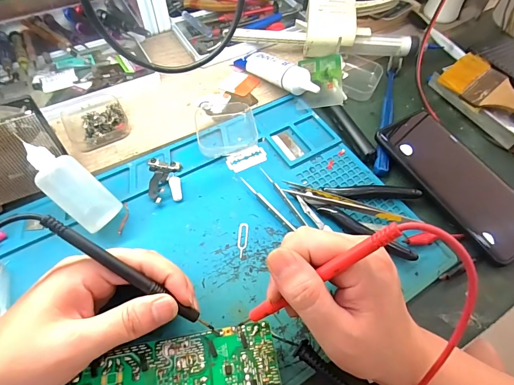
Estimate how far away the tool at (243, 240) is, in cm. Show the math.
Edges: (244, 222), (240, 258)
Real size parallel to the image plane ≈ 3.2 cm
Size in the image = √((244 − 240)² + (258 − 222)²) = 36 px
Focal length ≈ 330 px
Distance from the camera = focal length × real size / size in the image = 330 × 3.2 / 36 = 29.3 cm
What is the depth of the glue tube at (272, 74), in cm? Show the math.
Edges: (245, 57), (318, 92)
Real size parallel to the image plane ≈ 9.8 cm
Size in the image = √((318 − 245)² + (92 − 57)²) = 81 px
Distance from the camera = focal length × real size / size in the image = 330 × 9.8 / 81 = 39.9 cm
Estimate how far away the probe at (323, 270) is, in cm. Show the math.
Edges: (239, 325), (397, 228)
Real size parallel to the image plane ≈ 11.2 cm
Size in the image = √((397 − 239)² + (325 − 228)²) = 185 px
Distance from the camera = focal length × real size / size in the image = 330 × 11.2 / 185 = 20.0 cm
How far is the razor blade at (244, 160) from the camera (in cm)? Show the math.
Edges: (227, 166), (265, 151)
Real size parallel to the image plane ≈ 4.3 cm
Size in the image = √((265 − 227)² + (166 − 151)²) = 41 px
Distance from the camera = focal length × real size / size in the image = 330 × 4.3 / 41 = 34.6 cm
